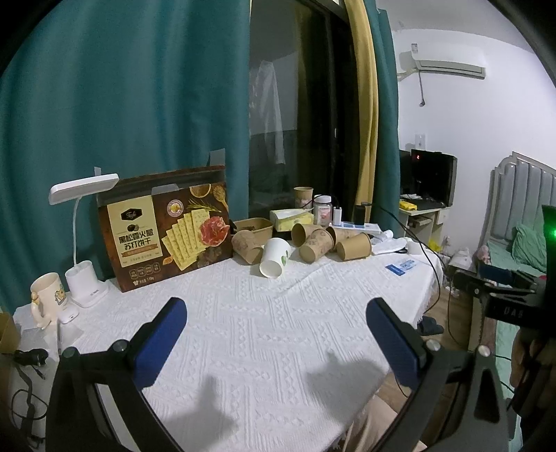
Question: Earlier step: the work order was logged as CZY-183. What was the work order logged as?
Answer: CZY-183

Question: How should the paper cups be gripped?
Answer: Gently, to avoid crushing them.

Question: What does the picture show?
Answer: A white table in a room with teal curtains, holding a dark food box, several cups, a white lamp and other small items, with black gripper fingers in the foreground.

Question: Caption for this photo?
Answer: Gripper facing a cluttered white table

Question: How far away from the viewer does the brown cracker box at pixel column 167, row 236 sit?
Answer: 468 mm, roughly.

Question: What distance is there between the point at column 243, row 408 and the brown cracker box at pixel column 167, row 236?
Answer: It's about 406 mm.

